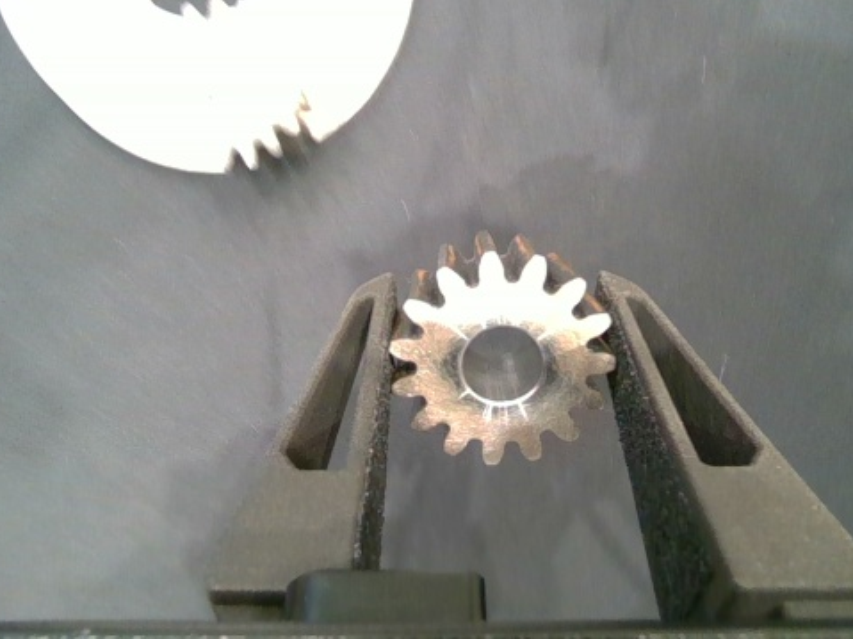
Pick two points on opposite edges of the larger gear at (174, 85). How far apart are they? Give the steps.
Physical span: about 11.1 cm
Edges: (48, 85), (378, 85)
Span in the image = 378 - 48 = 330 px
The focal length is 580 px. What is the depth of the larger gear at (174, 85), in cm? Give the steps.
Distance from the camera = focal length * physical span / span in the image = 580 * 11.1 / 330 = 19.5 cm
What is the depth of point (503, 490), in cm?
21.1
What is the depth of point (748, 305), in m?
0.200
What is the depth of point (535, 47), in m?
0.194
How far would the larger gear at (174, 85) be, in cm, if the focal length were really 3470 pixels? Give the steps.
Distance from the camera = focal length * physical span / span in the image = 3470 * 11.1 / 330 = 116.7 cm
